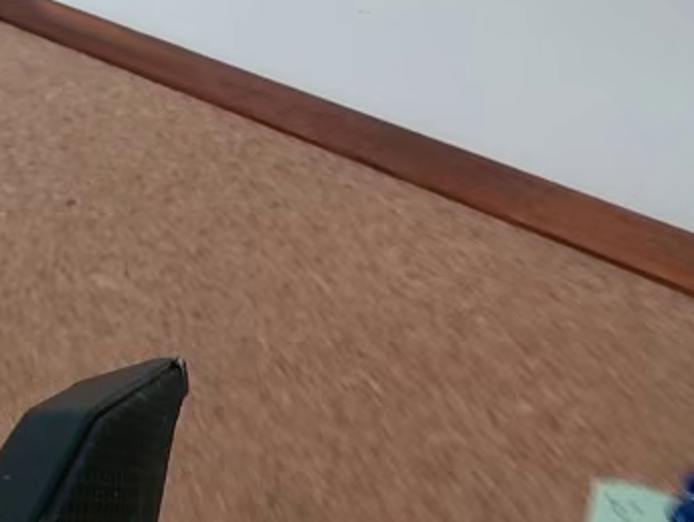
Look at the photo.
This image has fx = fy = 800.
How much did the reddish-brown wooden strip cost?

Can't tell from the photo.

Of the two, the spot at (690, 506) and the point at (608, 324), which is closest to the camera?

the spot at (690, 506)

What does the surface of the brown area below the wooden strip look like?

It has a mottled, speckled texture in shades of brown, like cork.

When you look at this photo, can you tell me which of the two, the point at (116, 415) or the point at (229, 148), is positioned farther away from the camera that took it?

the point at (229, 148)

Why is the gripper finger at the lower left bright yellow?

The gripper finger at the lower left is actually black, not yellow.

How far does the point at (618, 353) lie from the point of view of this shot in inches?

6 inches

Determine whether the point at (41, 431) or the point at (249, 134) is closer to the camera.

the point at (41, 431)

